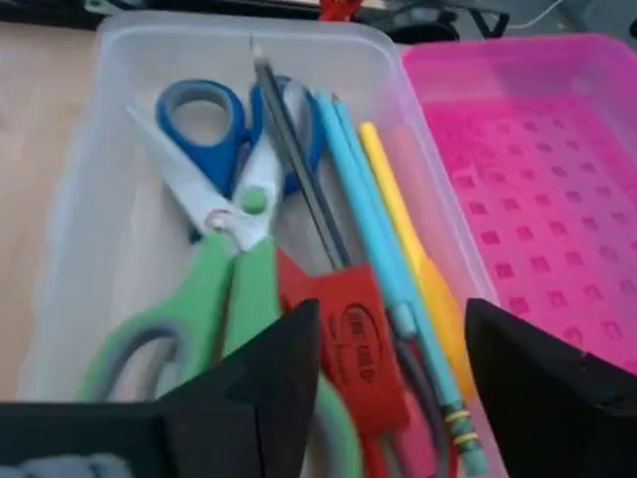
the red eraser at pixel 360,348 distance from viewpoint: 12.9 centimetres
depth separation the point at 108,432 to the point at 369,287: 9.9 centimetres
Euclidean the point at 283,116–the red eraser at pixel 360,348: 10.5 centimetres
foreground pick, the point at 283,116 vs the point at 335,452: the point at 335,452
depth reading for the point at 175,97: 19.0 centimetres
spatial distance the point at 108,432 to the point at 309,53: 19.6 centimetres
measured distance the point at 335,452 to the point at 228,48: 16.9 centimetres
